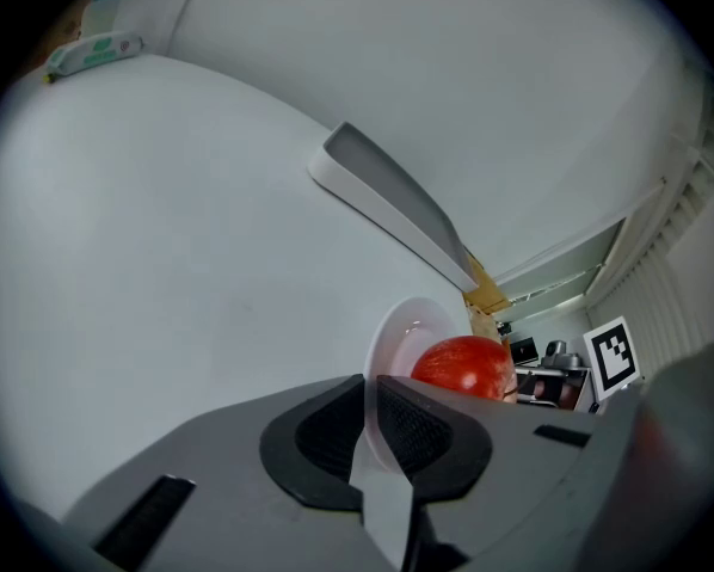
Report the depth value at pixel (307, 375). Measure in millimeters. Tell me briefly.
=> Maybe 99 mm.
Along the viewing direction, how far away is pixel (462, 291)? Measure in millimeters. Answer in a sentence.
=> It's roughly 350 mm from the lens.
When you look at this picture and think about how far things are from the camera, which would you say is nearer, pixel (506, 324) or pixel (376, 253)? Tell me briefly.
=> Looks like pixel (376, 253).
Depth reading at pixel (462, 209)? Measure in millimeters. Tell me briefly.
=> 648 mm, roughly.
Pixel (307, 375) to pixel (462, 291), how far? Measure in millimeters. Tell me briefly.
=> ~360 mm
